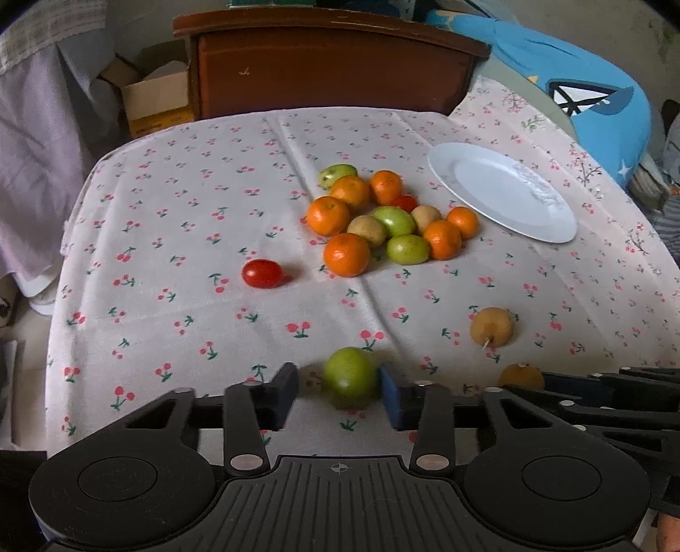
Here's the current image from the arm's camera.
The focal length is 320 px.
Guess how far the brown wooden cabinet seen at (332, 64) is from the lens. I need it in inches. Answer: That's 14.5 inches.
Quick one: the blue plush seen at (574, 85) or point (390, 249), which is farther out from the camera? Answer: My answer is the blue plush seen at (574, 85).
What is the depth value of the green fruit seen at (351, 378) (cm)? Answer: It's about 14.8 centimeters away.
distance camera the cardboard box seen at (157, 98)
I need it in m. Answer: Roughly 0.405 meters.
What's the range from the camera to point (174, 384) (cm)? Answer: Somewhere near 15.5 centimeters.
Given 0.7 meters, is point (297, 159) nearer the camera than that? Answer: yes
